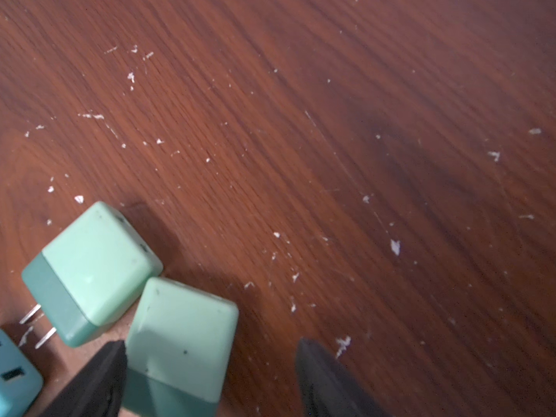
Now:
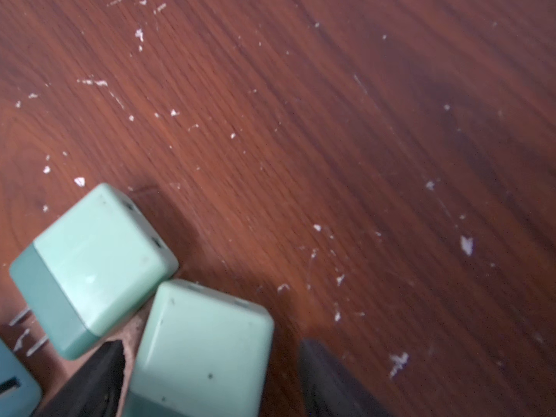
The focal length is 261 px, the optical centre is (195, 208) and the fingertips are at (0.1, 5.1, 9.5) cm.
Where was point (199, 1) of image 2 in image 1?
[181, 50]
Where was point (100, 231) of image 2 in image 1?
[97, 240]
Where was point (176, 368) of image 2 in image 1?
[158, 345]
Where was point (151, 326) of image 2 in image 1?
[139, 312]
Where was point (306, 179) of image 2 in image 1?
[267, 195]
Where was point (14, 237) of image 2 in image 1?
[21, 247]
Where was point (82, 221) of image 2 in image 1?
[82, 232]
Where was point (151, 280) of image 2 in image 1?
[140, 277]
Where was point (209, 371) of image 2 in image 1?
[184, 348]
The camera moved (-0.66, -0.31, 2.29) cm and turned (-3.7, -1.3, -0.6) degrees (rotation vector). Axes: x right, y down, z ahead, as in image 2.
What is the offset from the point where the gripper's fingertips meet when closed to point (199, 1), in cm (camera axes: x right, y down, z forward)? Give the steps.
Same point in image 1: (181, 50)
Lens distortion: small
With the camera's turn undone = (181, 50) rotated by (3.7, 1.3, 0.6) degrees = (188, 26)
Parallax in y = 26 − 1 = 25 px
Pixels from centre = 26 − 208 = -182 px
Depth = (focal length × move down − pixels from centre × move ahead) ÷ parallax = (261 × (-0.31) − (-182) × 2.29) ÷ 25 = (-80.91 − (-416.78)) ÷ 25 = 335.87 ÷ 25 = 13.4 cm
Right of the camera ≈ 0.2 cm
Down from the camera ≈ -9.9 cm
Offset = (right, down, depth) − fingertips = (0.2, -9.9, 13.4) − (0.1, 5.1, 9.5) = (0.1, -15.0, 3.9) cm
Between the fingers? no
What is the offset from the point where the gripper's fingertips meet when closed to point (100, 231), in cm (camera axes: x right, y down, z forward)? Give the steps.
Same point in image 1: (97, 240)
Lens distortion: small
With the camera's turn undone = (97, 240) rotated by (3.7, 1.3, 0.6) degrees = (104, 222)
Parallax in y = 222 − 231 = -9 px, too small to triangulate
Depth by eye ≈ 9.2 cm
Right of the camera = (x − centre x) × depth ÷ focal length = (100 − 195) × 9.2 ÷ 261 = -3.3 cm
Down from the camera = (y − centre y) × depth ÷ focal length = (231 − 208) × 9.2 ÷ 261 = 0.8 cm
Offset = (right, down, depth) − fingertips = (-3.3, 0.8, 9.2) − (0.1, 5.1, 9.5) = (-3.4, -4.3, -0.3) cm
Between the fingers? no
